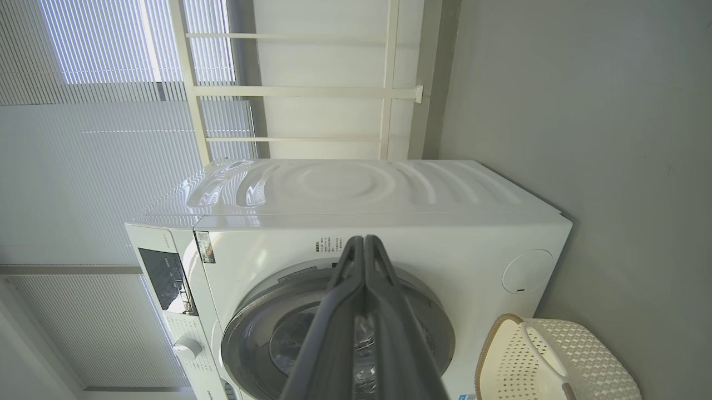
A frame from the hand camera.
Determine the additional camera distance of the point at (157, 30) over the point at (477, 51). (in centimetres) 17.3
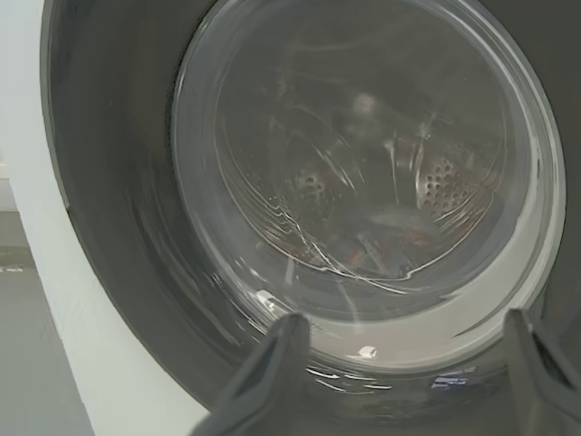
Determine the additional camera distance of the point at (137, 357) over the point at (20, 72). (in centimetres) 10.7
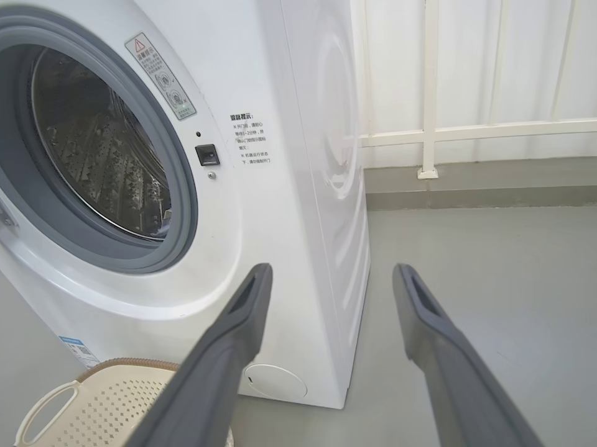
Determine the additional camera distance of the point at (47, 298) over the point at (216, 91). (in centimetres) 28.1
